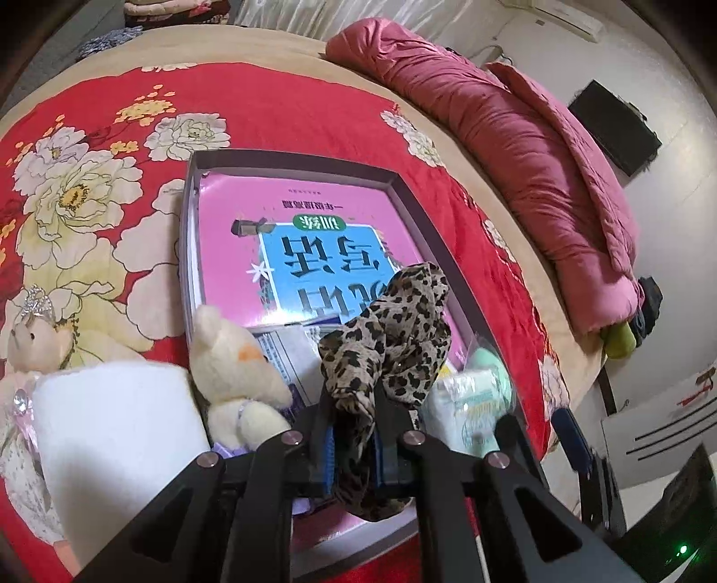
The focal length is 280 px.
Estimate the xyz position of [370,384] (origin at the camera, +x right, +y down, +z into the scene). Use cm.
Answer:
(0.5, 2.4, 9.3)

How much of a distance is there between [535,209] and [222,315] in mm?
615

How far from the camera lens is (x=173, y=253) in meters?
0.163

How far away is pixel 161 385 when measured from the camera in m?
0.080

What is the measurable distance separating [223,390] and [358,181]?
26.1 cm

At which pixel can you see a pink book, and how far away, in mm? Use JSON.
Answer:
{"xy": [250, 202], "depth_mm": 208}

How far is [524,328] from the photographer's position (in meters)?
0.303

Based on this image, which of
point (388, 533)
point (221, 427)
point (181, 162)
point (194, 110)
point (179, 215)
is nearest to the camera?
point (221, 427)

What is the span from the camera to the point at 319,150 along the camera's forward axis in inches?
12.18

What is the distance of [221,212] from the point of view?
190mm

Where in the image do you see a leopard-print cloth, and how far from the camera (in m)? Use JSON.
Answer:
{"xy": [394, 332], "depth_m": 0.119}

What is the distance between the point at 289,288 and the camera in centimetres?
19.0

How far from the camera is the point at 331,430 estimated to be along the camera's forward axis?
84mm

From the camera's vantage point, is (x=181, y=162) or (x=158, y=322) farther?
(x=181, y=162)

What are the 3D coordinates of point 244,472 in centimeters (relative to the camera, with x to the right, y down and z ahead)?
(-3.3, 4.7, 6.6)

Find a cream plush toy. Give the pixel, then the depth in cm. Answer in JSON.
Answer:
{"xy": [233, 358], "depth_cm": 9.4}

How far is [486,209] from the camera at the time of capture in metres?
0.461

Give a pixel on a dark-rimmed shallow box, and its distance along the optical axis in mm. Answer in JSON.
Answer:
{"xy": [286, 156], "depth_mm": 222}

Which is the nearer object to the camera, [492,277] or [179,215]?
[179,215]

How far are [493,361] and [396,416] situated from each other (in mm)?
151

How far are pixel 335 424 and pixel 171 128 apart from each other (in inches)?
14.32

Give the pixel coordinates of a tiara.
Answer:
(36, 304)
